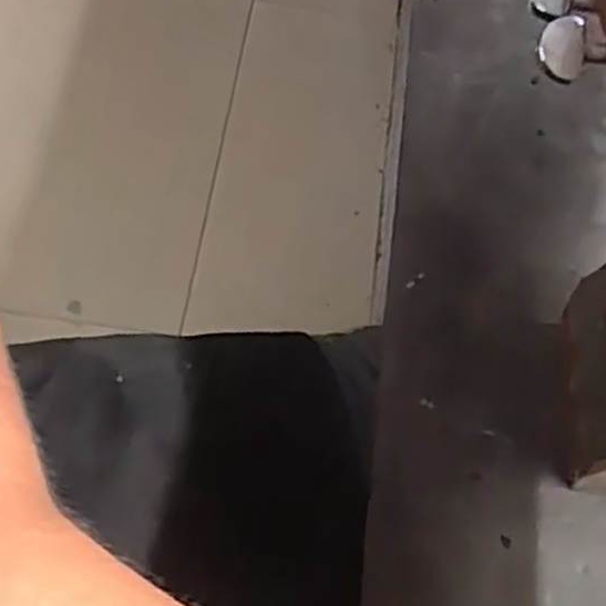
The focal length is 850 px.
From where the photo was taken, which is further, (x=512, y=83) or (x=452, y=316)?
(x=512, y=83)

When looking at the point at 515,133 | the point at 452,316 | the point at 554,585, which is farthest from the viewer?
the point at 515,133

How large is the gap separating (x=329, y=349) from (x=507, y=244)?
0.19 m

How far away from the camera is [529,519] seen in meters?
0.28

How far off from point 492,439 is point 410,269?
70 millimetres

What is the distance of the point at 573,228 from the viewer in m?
0.33

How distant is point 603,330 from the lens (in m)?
0.27

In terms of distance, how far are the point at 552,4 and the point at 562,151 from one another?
0.07 m

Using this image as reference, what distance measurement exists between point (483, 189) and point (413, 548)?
5.59 inches

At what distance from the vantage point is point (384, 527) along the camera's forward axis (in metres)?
0.29

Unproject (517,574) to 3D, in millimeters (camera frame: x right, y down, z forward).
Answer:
(71, 89, 276)

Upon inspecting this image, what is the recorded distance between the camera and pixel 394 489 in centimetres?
28.9

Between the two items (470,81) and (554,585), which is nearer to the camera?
(554,585)

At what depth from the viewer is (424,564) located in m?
0.28

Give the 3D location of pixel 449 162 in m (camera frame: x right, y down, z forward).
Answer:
(0.059, -0.057, 0.339)

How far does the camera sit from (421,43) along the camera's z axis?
368 millimetres

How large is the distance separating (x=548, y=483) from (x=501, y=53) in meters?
0.19

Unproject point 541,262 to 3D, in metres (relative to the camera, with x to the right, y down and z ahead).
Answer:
(0.092, -0.016, 0.323)

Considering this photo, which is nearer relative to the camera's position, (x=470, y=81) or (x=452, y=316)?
(x=452, y=316)

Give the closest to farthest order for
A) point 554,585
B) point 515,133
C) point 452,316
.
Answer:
1. point 554,585
2. point 452,316
3. point 515,133

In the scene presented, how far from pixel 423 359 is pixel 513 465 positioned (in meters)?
0.05

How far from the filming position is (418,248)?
1.061ft

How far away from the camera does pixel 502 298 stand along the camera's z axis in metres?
0.32
